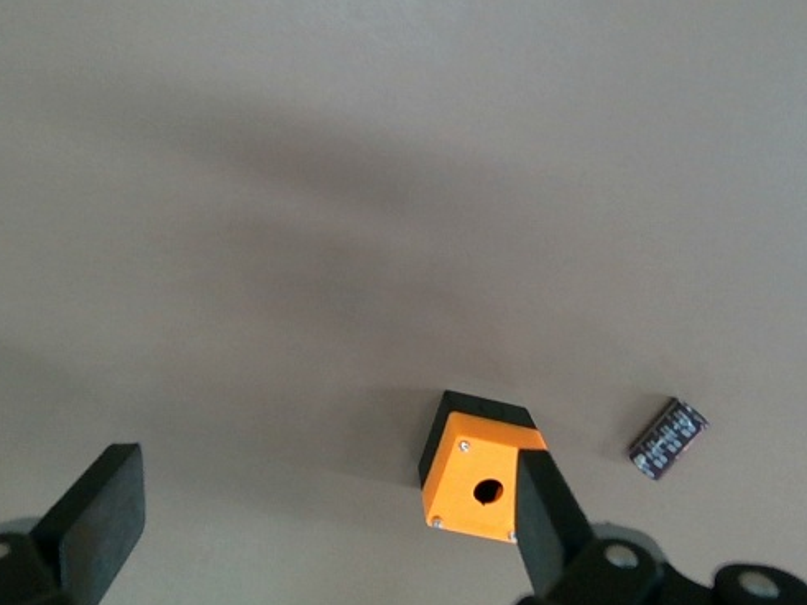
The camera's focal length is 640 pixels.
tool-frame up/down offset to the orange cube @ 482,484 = 15.7cm down.
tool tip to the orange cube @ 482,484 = 33.5cm.
